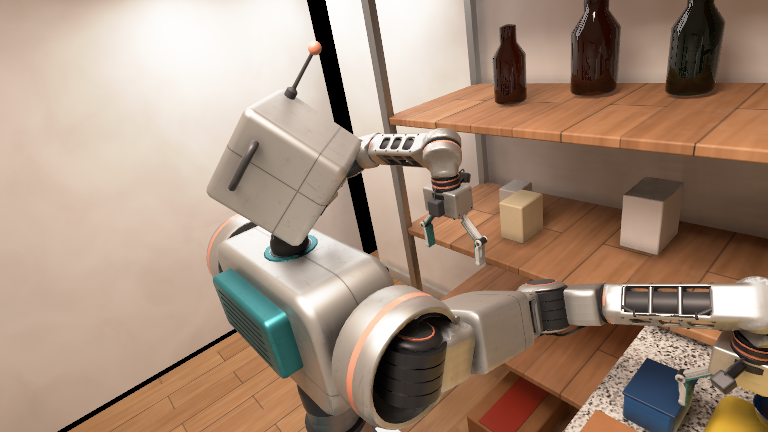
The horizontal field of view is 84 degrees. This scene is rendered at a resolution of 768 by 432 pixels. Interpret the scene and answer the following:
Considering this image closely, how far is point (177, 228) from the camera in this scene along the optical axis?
2447mm

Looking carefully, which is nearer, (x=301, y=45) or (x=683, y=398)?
(x=683, y=398)

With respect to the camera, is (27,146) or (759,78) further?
(27,146)

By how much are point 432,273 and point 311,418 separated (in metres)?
1.85

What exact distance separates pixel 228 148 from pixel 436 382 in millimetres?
455

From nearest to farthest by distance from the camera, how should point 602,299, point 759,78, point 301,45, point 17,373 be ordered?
1. point 602,299
2. point 759,78
3. point 17,373
4. point 301,45

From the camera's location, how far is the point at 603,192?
1630mm

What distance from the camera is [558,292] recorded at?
2.684ft

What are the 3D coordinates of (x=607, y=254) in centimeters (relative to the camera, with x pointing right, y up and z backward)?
(69.3, -11.9, -132.7)

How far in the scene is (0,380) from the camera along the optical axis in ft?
6.80

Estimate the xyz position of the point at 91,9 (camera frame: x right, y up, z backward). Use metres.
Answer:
(-1.353, 0.955, -1.980)

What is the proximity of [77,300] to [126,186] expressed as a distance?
2.084 feet

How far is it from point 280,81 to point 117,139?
96.6 cm

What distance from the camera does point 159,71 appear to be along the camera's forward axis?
221.4 cm

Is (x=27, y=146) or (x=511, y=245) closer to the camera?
(x=511, y=245)

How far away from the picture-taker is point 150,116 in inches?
87.92

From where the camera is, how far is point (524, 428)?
171.2 cm

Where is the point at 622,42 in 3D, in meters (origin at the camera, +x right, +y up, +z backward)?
(0.767, 0.558, -1.376)

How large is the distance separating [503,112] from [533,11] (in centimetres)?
51.6

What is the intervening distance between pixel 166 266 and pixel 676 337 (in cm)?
241.5

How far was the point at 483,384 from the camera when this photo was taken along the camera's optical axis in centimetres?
207.4

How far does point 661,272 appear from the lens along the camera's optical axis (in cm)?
120.7

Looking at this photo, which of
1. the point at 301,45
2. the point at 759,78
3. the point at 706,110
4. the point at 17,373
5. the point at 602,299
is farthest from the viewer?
the point at 301,45
